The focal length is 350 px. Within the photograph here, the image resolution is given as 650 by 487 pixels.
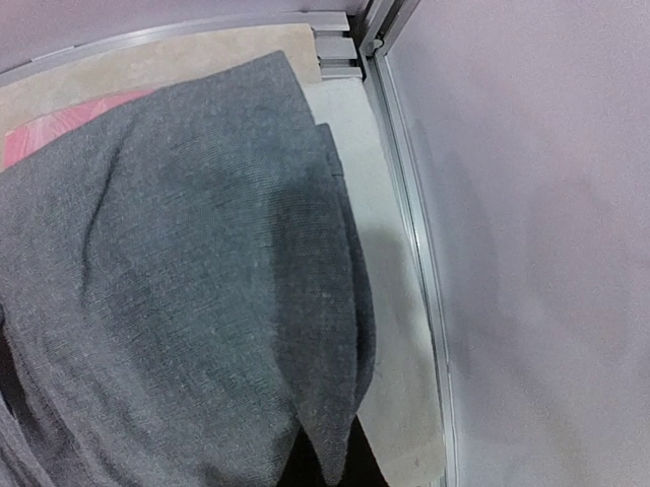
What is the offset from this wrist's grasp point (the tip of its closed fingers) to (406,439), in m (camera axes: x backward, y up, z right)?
(-0.070, -0.054, 0.042)

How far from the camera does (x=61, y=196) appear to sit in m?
0.14

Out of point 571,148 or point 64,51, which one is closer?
point 571,148

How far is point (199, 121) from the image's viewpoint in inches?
6.05

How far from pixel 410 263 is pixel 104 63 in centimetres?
24.2

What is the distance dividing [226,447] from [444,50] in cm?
26.1

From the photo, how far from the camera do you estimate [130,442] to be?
0.12 metres

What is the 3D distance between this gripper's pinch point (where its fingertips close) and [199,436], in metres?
0.07

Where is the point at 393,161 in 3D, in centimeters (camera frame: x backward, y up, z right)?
(-27.3, 6.5, 5.4)

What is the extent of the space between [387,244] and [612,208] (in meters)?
0.11

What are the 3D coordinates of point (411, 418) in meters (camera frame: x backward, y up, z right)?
(-0.164, -0.094, 0.045)

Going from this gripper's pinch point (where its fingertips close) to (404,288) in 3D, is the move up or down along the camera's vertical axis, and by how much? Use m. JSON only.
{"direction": "up", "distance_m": 0.029}

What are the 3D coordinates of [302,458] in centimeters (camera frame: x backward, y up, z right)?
(-6.6, -4.7, -0.5)

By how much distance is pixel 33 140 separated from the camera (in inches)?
6.30

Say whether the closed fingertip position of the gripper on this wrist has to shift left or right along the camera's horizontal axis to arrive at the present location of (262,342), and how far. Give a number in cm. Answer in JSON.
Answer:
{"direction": "left", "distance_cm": 2.8}

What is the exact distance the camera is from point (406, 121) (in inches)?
10.75

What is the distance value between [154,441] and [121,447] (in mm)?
19

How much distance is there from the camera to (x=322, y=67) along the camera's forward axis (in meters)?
0.24

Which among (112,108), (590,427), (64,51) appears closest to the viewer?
(590,427)

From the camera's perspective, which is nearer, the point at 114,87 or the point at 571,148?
the point at 571,148

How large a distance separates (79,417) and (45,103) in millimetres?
206

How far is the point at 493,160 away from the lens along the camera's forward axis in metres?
0.18

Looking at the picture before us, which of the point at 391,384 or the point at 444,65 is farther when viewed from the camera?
the point at 444,65

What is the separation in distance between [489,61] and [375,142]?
0.280 feet

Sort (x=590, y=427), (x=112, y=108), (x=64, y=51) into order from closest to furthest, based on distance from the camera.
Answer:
(x=590, y=427)
(x=112, y=108)
(x=64, y=51)

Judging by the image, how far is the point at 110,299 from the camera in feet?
0.44

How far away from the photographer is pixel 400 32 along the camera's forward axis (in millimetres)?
248
